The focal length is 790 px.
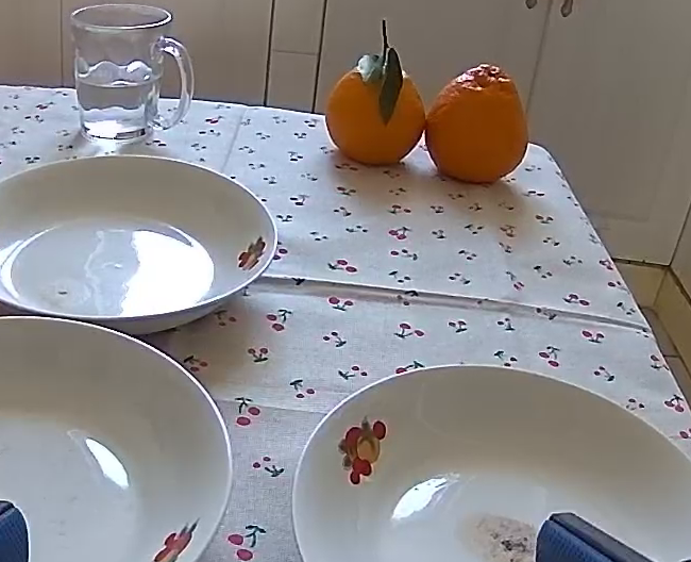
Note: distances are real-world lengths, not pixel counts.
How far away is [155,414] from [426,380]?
11.6 cm

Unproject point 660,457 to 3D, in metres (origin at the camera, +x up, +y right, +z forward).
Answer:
(-0.075, 0.139, 0.321)

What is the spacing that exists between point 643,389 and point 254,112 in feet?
1.387

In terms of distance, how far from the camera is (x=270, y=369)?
1.260ft

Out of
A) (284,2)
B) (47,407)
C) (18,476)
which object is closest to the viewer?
(18,476)

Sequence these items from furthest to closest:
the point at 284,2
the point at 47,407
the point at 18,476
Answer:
the point at 284,2 → the point at 47,407 → the point at 18,476

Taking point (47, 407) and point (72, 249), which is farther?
point (72, 249)

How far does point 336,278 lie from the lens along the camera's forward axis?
46.8cm

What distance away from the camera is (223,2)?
4.134ft

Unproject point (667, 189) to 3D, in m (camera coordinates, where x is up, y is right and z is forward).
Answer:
(0.181, 0.622, 1.438)

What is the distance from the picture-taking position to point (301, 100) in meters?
1.356

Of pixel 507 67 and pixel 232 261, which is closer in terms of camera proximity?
pixel 232 261

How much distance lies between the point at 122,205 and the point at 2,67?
1007mm

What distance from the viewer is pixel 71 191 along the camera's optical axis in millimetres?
473

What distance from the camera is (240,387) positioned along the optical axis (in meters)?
0.367

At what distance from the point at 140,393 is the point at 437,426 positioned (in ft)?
0.417

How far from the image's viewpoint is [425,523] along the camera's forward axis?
30.5 cm

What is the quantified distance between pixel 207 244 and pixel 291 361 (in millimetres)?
108

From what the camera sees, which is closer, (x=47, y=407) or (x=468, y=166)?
(x=47, y=407)

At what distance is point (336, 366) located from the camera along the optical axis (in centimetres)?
39.3

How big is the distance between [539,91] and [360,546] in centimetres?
118.8

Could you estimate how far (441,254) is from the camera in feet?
1.675

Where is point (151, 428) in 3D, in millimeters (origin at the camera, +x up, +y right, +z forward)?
(-60, -79, 313)
